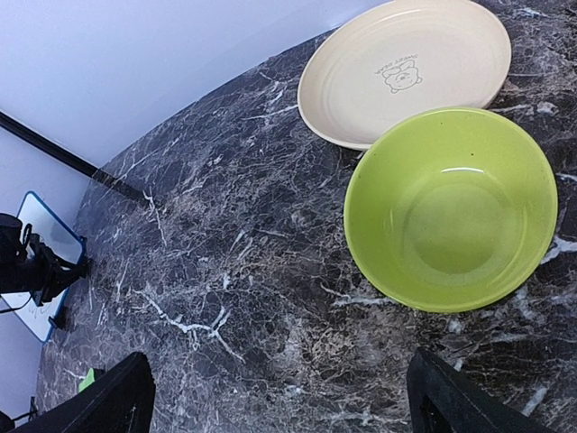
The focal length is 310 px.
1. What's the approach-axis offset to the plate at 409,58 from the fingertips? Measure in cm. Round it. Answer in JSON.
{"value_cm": 22}
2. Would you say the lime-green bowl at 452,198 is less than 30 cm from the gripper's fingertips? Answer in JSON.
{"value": true}
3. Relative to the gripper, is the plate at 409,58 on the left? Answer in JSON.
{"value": false}
